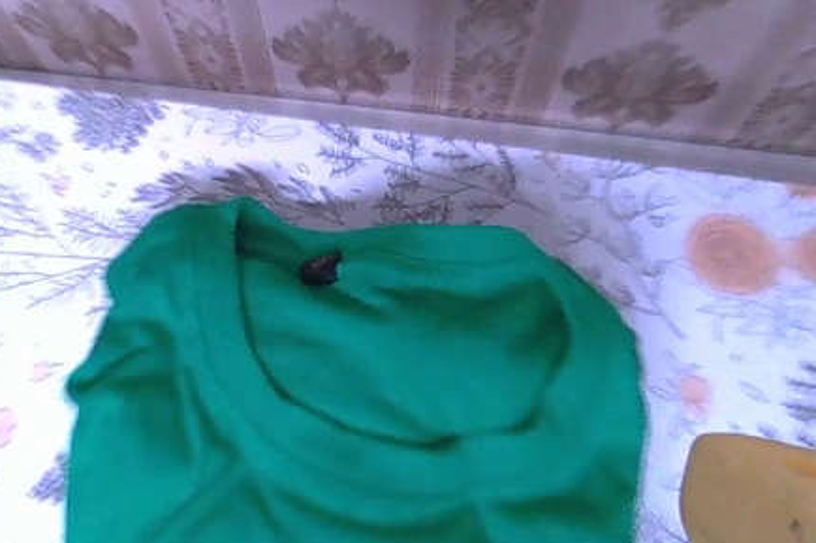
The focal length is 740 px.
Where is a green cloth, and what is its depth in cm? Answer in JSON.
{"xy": [390, 453], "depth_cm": 26.5}
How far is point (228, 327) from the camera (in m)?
0.282
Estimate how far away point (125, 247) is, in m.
0.358
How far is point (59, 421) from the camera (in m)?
0.327
